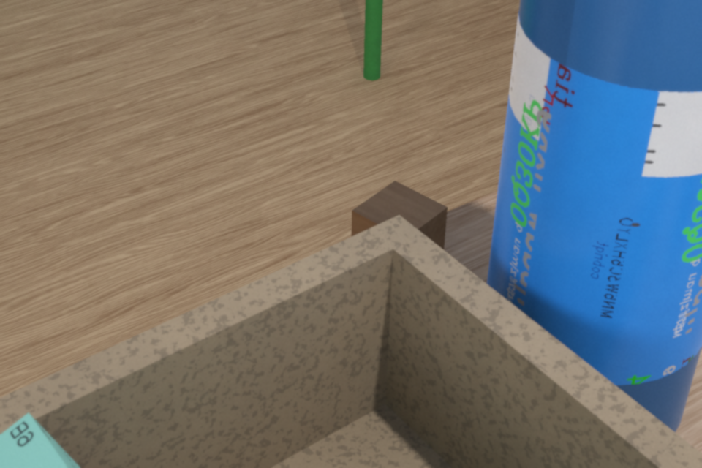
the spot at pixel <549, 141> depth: 33 cm
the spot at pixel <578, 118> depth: 32 cm
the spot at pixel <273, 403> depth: 37 cm
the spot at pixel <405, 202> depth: 47 cm
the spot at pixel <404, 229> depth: 38 cm
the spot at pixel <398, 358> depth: 39 cm
